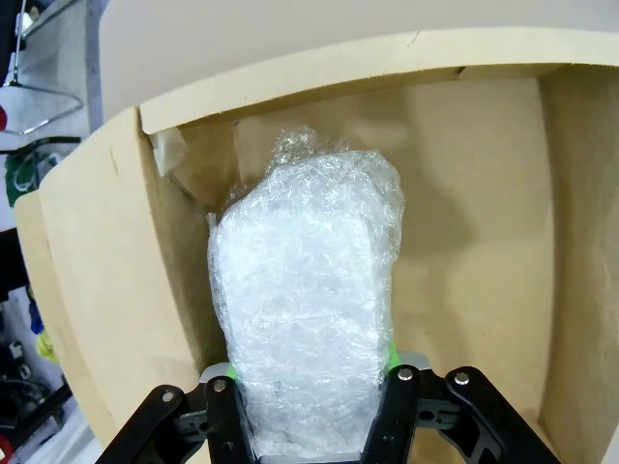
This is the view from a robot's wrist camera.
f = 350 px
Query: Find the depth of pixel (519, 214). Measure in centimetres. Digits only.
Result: 17.3
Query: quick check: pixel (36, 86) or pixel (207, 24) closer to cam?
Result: pixel (207, 24)
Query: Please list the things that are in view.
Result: A bubble-wrapped item, a cardboard box, black gripper fingers with green parts, and assorted background clutter including metal tubing are in view.
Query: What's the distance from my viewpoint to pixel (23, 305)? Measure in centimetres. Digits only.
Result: 142.9
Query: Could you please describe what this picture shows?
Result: The picture shows a black two-fingered gripper holding a pale item wrapped in clear bubble wrap over an open cardboard box, with a cluttered floor visible at the left.
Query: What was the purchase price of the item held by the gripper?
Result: The photo cannot show this.
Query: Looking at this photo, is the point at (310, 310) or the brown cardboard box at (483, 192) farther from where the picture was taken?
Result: brown cardboard box
